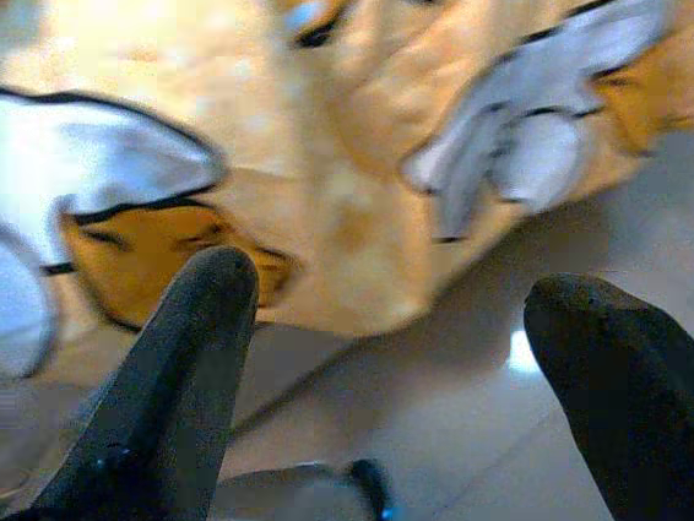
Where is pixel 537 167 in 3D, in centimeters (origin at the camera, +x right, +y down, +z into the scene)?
(18.9, -9.2, 48.7)

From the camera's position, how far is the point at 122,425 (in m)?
0.059

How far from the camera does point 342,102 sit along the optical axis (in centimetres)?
33.7

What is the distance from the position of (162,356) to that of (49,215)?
244 mm

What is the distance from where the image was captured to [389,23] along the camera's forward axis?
329 mm

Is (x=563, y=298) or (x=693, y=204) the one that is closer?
(x=563, y=298)

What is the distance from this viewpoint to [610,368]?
0.249ft

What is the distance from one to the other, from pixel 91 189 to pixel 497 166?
349mm

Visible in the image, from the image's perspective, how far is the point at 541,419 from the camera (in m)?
0.686

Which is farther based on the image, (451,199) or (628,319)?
(451,199)

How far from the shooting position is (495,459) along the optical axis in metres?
0.673

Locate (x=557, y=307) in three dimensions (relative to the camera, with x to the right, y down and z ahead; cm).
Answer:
(3.9, 0.9, 9.1)

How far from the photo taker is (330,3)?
0.306 meters

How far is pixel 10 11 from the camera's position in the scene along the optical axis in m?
0.255

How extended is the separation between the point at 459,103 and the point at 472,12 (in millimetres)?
65

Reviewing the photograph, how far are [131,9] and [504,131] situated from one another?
32.2 cm

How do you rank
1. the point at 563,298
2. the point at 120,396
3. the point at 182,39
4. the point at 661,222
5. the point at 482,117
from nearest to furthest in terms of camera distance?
the point at 120,396 < the point at 563,298 < the point at 182,39 < the point at 482,117 < the point at 661,222

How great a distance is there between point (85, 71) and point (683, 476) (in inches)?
11.25

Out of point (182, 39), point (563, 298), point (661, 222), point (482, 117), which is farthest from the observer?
point (661, 222)

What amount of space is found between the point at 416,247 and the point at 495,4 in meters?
0.200

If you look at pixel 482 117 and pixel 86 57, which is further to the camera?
pixel 482 117

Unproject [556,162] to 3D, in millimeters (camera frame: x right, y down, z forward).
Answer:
(210, -98, 493)

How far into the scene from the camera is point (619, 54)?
1.451 ft
